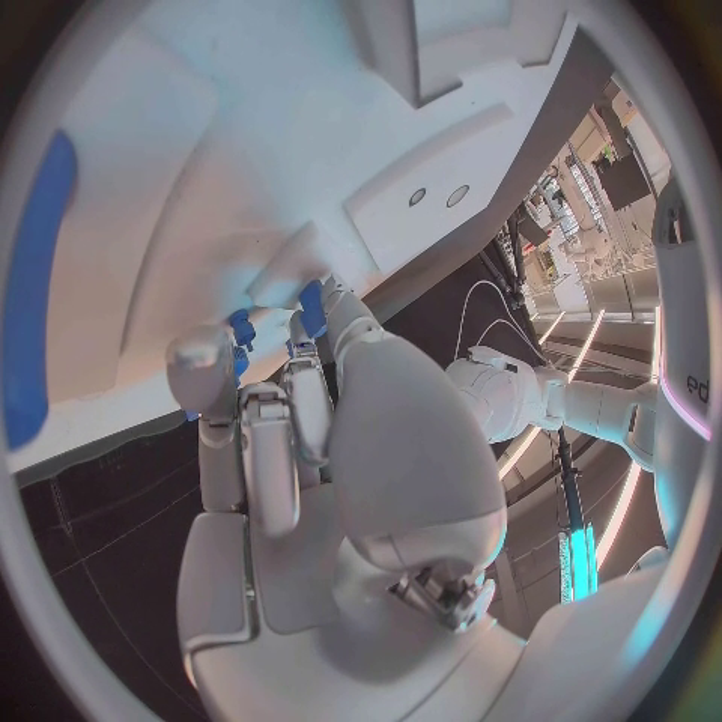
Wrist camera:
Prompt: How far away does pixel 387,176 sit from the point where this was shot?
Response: Pixel 387,176 sits about 8.6 cm away.

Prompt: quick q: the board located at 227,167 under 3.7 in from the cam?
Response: yes

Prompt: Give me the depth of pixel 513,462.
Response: Its depth is about 184.6 cm.

